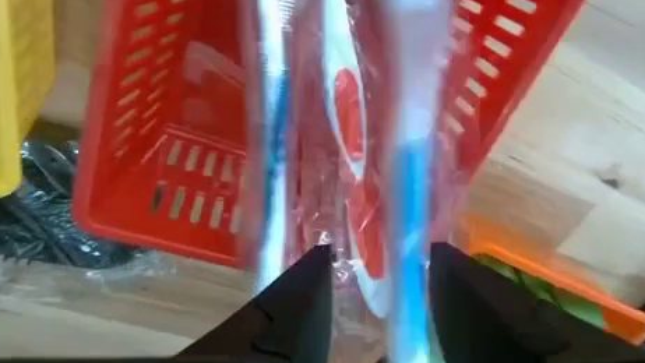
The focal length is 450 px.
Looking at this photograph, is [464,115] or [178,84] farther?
[178,84]

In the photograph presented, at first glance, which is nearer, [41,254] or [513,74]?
[513,74]

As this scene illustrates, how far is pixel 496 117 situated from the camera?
0.135m

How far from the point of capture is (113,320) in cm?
24.3

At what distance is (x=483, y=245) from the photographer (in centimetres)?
16.1

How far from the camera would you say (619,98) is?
199 millimetres

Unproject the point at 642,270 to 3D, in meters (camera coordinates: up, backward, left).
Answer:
(-0.053, -0.259, -0.191)

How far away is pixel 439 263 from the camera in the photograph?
3.69 inches

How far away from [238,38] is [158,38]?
0.035 meters

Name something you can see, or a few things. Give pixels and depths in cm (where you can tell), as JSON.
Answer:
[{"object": "red basket", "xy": [154, 140], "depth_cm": 17.5}, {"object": "blue-white toothbrush", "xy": [402, 140]}]

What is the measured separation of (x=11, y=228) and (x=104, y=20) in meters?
0.124

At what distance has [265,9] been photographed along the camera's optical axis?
0.398 ft

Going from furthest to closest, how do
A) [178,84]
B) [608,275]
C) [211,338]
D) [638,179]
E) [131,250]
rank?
[608,275], [638,179], [131,250], [178,84], [211,338]

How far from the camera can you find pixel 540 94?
7.65 inches

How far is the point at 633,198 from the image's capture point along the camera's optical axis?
23.0 cm

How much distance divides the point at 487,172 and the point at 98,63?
0.169 m

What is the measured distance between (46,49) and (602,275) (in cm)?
29.3

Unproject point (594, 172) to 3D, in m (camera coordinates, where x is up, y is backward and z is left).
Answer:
(0.005, -0.219, -0.136)
